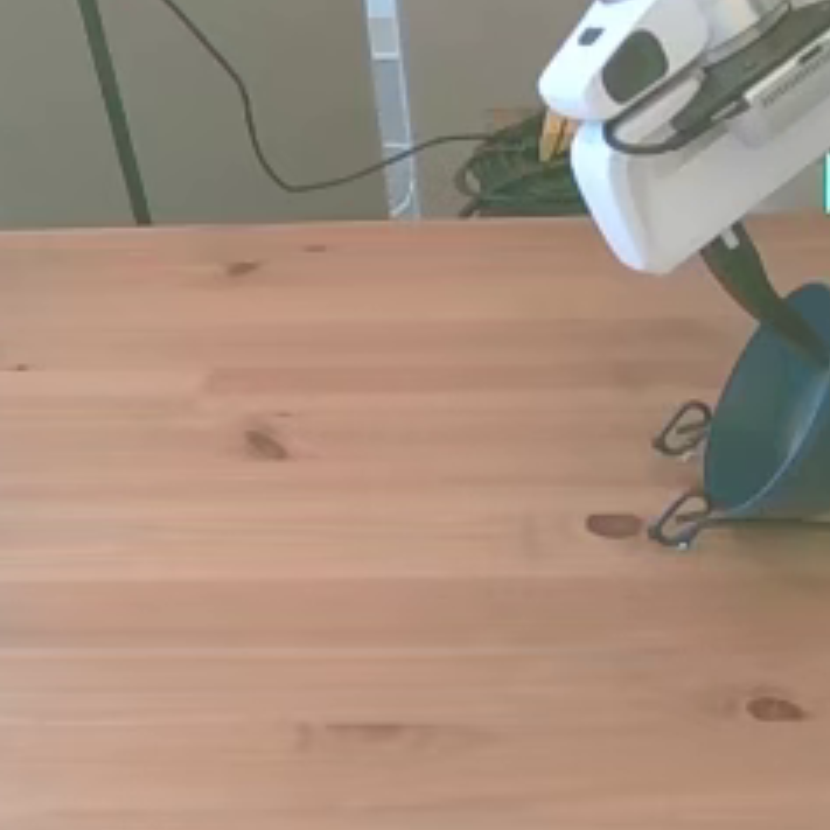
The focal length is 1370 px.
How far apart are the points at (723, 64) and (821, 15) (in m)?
0.060
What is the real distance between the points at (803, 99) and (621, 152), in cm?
9.6
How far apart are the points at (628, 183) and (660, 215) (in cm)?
2.3
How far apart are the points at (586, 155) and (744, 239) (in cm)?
9.2
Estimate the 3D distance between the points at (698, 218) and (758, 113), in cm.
5.6
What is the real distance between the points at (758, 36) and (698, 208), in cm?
8.2
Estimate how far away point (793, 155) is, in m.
0.650
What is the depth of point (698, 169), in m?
0.636
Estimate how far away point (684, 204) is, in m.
0.637
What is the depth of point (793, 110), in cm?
64.5
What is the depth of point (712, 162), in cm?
63.7
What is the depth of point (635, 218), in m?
0.629
